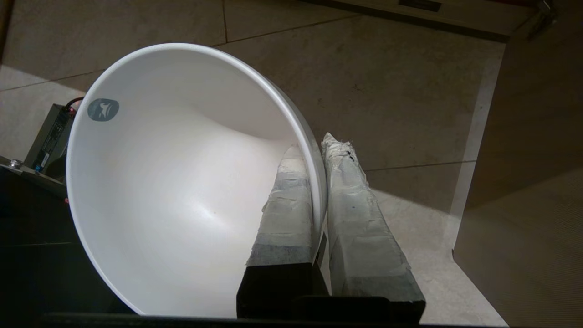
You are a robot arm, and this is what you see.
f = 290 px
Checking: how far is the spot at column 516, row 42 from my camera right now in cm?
In camera coordinates, the spot at column 516, row 42 has a depth of 48 cm.

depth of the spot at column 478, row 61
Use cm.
The estimated depth of the spot at column 478, row 61 from the camera is 58 cm.

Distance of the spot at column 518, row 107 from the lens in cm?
The camera is separated from the spot at column 518, row 107 by 43 cm.

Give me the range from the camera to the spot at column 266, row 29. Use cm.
In camera coordinates, the spot at column 266, row 29 has a depth of 69 cm.

